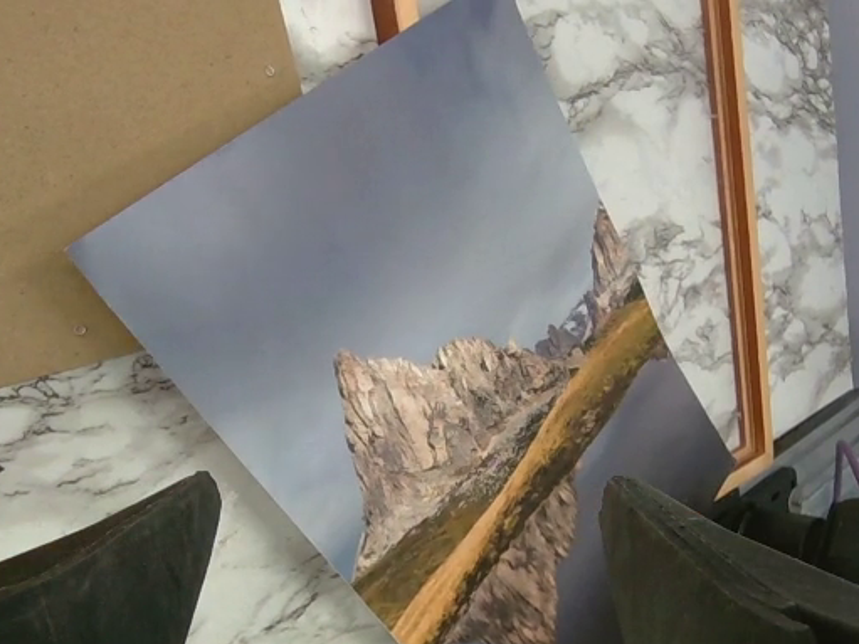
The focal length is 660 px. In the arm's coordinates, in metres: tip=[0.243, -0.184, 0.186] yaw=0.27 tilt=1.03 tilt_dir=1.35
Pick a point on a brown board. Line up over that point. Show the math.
Brown board: at (44, 113)
Going straight down, the gripper lands at: (181, 450)
Offset right in the image: about -0.052 m
Offset up in the image: about 0.128 m
Image right, in the arm's axes = (cos(yaw), sin(yaw)) = (cos(0.27), sin(0.27)) = (0.964, 0.267)
Image up, in the arm's axes = (-sin(yaw), cos(yaw)) = (-0.267, 0.964)
Move = offset right * image right + offset up * image up = -0.052 * (0.964, 0.267) + 0.128 * (-0.267, 0.964) = (-0.084, 0.110) m
New position = tip + move = (0.243, -0.184) + (-0.084, 0.110) = (0.159, -0.074) m
Distance to move = sqrt((-0.084)^2 + 0.110^2) = 0.138 m
Lined up already (within 0.02 m)? 0.138 >= 0.02, so no
